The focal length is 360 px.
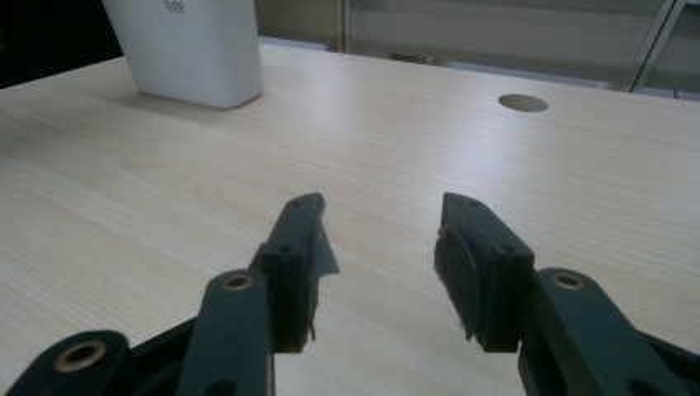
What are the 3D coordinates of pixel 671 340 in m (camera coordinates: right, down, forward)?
(0.142, 0.063, 0.157)

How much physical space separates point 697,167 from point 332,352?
31.1 centimetres

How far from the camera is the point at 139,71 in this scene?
377mm

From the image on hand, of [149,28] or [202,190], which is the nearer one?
[202,190]

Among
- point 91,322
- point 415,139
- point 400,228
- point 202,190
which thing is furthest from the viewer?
point 415,139

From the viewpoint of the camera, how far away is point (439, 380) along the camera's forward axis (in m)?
0.145

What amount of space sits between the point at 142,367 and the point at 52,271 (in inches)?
7.12

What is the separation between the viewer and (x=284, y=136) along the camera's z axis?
1.032ft

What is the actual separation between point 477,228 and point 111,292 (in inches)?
7.26

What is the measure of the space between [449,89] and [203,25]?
261mm

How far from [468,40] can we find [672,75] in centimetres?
71.0

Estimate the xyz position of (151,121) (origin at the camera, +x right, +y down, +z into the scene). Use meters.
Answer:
(-0.189, -0.073, 0.340)

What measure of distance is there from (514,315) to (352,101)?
0.330 meters

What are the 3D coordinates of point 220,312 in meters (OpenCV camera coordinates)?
(-0.022, 0.019, 0.060)

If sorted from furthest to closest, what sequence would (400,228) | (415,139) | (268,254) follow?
(415,139) → (400,228) → (268,254)

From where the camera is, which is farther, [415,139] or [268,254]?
[415,139]

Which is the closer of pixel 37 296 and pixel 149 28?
pixel 37 296

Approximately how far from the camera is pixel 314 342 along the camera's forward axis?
15.9cm

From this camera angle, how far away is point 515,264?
0.071 metres

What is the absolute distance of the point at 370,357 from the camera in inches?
6.04

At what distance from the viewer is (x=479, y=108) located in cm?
36.5

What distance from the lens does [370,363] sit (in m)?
0.151

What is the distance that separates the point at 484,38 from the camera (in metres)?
1.438
